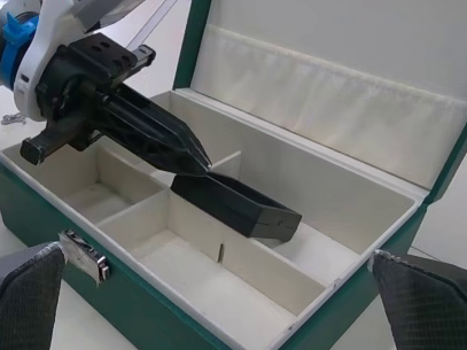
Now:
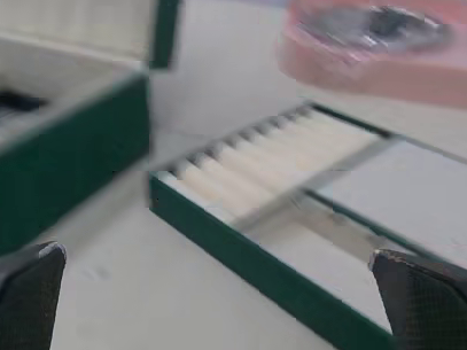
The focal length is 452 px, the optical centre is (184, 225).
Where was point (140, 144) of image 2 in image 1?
hidden
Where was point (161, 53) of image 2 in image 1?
[442, 188]
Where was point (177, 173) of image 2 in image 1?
hidden
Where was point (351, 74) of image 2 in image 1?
out of view
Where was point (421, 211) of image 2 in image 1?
out of view
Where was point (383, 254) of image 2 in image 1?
on the gripper
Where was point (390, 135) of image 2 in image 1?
out of view
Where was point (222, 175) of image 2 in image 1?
out of view
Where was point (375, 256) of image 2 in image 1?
on the gripper
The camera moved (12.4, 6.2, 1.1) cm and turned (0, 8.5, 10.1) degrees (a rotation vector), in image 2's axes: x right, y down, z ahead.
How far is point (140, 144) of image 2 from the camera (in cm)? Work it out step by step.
In image 1: hidden, so can't triangulate
Depth: about 29.4 cm
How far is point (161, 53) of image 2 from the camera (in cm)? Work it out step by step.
In image 1: (442, 188)
Lens distortion: small
With the camera's turn undone = (442, 188) rotated by (0, -8.5, -10.1) degrees = (350, 154)
Disparity in x = 350 - 161 = 189 px
Pixels from centre = 350 - 184 = 166 px
Depth = (focal length * move right - pixels from centre * move ahead) / disparity = (452 * 12.4 - 166 * 1.1) / 189 = (5604.8 - 182.6) / 189 = 5422.2 / 189 = 28.7 cm
